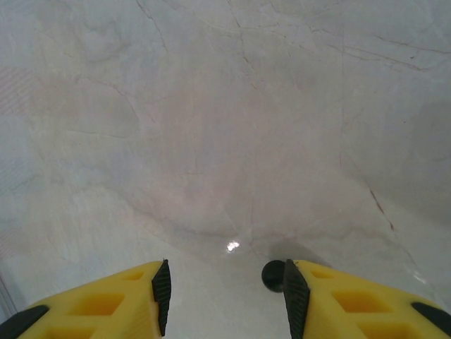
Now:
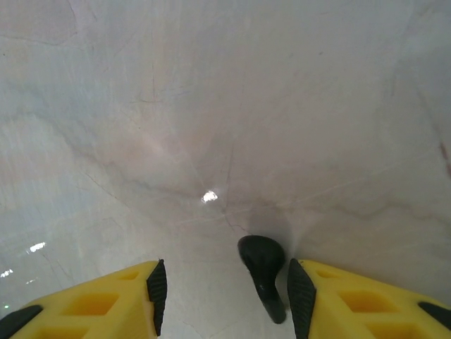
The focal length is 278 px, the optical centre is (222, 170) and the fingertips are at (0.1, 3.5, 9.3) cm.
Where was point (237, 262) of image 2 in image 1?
[263, 282]
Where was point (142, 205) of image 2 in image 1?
[190, 247]
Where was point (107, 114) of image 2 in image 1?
[162, 182]
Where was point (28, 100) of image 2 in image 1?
[97, 175]
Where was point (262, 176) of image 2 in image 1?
[273, 218]
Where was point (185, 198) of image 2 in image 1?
[222, 238]
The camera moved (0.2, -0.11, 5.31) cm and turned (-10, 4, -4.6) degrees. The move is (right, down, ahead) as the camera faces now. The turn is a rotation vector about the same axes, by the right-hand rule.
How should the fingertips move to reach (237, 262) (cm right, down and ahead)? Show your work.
Match in image 1: (263, 282)
Lens distortion: small
With the camera's turn undone = (263, 282) rotated by (10, -4, 4.6) degrees = (235, 230)
Parallax in y = 230 - 262 = -32 px
Pixels from centre = 230 - 170 = 60 px
Depth = (focal length * move down - pixels from centre * move ahead) / parallax = (278 * (-0.11) - 60 * 5.31) / (-32) = (-30.58 - 318.6) / (-32) = -349.18 / (-32) = 10.9 cm
Right of the camera = (x - centre x) * depth / focal length = (237 - 222) * 10.9 / 278 = 0.6 cm
Down from the camera = (y - centre y) * depth / focal length = (262 - 170) * 10.9 / 278 = 3.6 cm
Offset = (right, down, depth) - fingertips = (0.6, 3.6, 10.9) - (0.1, 3.5, 9.3) = (0.5, 0.1, 1.6) cm
Is that point where the fingertips would close? maybe
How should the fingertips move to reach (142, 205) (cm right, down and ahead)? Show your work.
Match in image 1: (190, 247)
Lens distortion: small
With the camera's turn undone = (190, 247) rotated by (10, -4, 4.6) degrees = (167, 194)
Parallax in x = 167 - 142 = 25 px
Pixels from centre = 167 - 222 = -55 px
Depth = (focal length * move right - pixels from centre * move ahead) / parallax = (278 * 0.2 - (-55) * 5.31) / 25 = (55.6 - (-292.05)) / 25 = 347.65 / 25 = 13.9 cm
Right of the camera = (x - centre x) * depth / focal length = (142 - 222) * 13.9 / 278 = -4.0 cm
Down from the camera = (y - centre y) * depth / focal length = (205 - 170) * 13.9 / 278 = 1.8 cm
Offset = (right, down, depth) - fingertips = (-4.0, 1.8, 13.9) - (0.1, 3.5, 9.3) = (-4.1, -1.7, 4.6) cm
Is that point where the fingertips would close? no
